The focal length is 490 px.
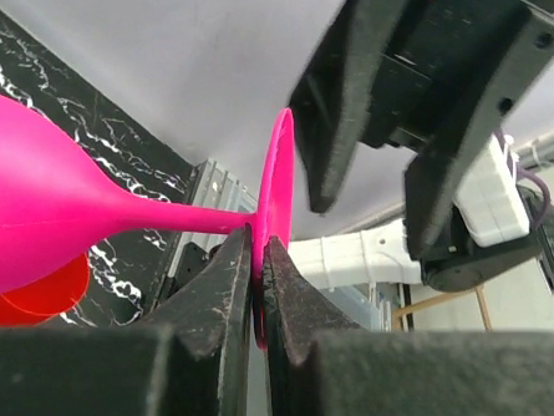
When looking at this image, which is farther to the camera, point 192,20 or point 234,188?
point 234,188

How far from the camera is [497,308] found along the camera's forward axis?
8.455 feet

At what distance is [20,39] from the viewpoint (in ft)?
2.164

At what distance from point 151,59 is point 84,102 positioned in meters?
0.120

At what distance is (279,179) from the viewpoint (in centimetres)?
16.2

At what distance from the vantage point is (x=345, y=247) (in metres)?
0.579

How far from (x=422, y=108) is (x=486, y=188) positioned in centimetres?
22.1

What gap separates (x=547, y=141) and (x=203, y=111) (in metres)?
0.536

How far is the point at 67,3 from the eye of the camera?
67.2 cm

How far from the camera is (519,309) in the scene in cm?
250.6

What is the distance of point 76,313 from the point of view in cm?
56.0

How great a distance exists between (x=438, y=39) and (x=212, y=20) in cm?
50.5

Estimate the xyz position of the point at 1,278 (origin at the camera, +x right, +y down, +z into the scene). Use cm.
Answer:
(-8.4, 2.2, 14.7)

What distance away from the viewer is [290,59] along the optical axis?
707 millimetres

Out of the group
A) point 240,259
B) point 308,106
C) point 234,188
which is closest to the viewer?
point 240,259

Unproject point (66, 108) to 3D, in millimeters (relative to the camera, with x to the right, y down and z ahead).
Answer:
(-297, -140, 672)

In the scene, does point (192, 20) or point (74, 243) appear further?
point (192, 20)
